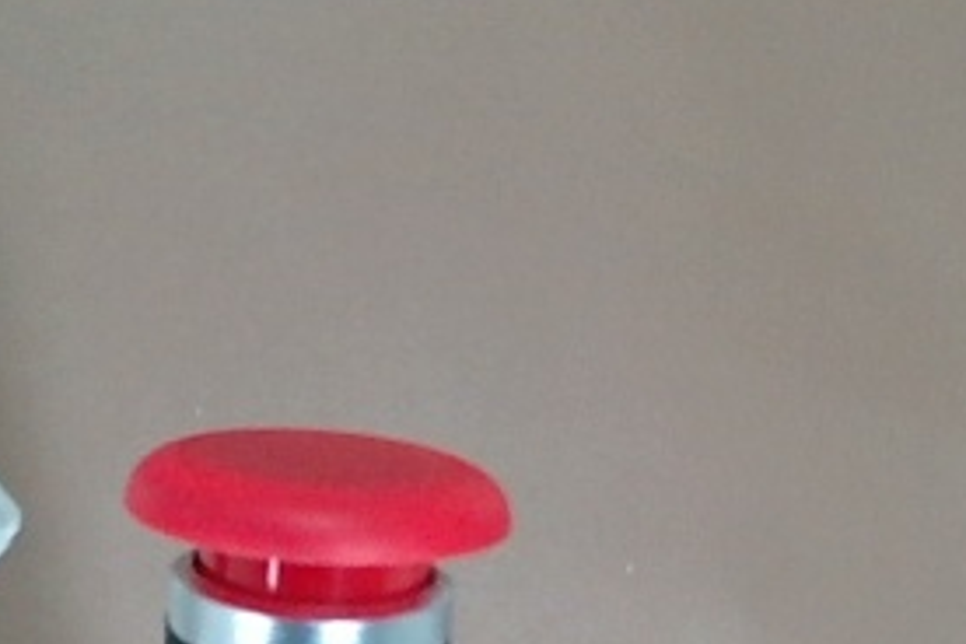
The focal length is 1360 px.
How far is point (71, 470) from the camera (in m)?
0.46
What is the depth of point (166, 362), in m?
0.47
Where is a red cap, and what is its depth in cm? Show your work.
Position in the image: (309, 523)
Edge pixels: (141, 521), (509, 521)
Size in pixels = 509 - 141 = 368 px
Actual size ≈ 3.8 cm
Depth = focal length · actual size / size in pixels = 1360 · 3.8 / 368 = 14.0 cm
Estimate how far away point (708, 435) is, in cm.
49.6
